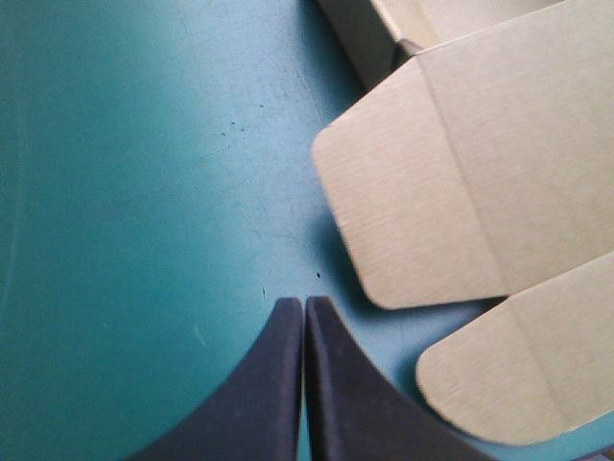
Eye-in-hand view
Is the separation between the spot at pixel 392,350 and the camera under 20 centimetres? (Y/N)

N

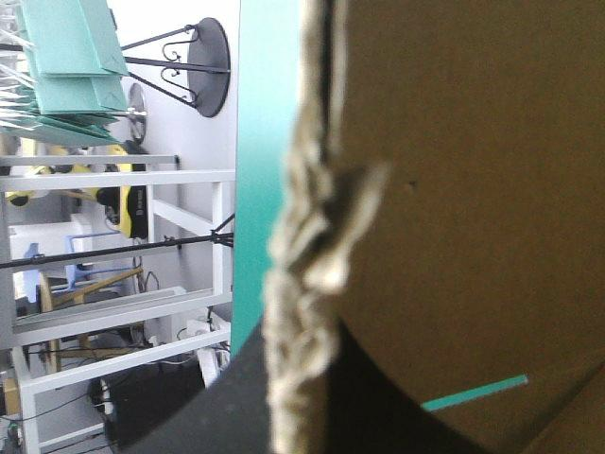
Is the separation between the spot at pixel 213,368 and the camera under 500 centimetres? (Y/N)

Y

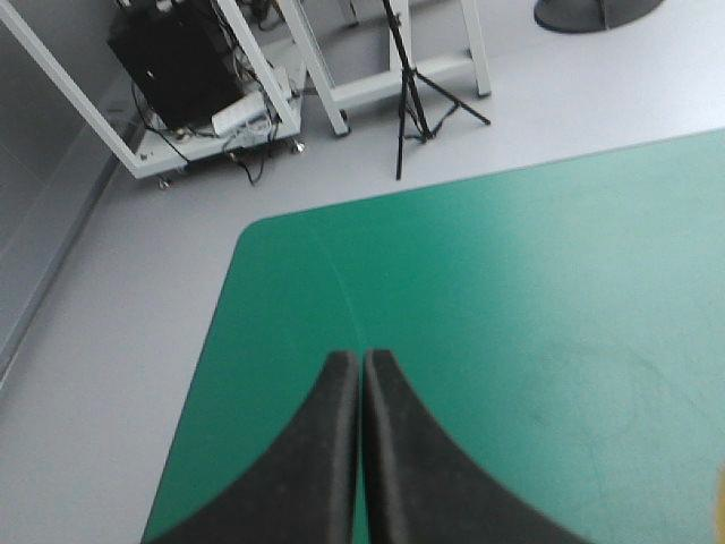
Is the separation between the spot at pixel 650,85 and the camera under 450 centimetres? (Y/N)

Y

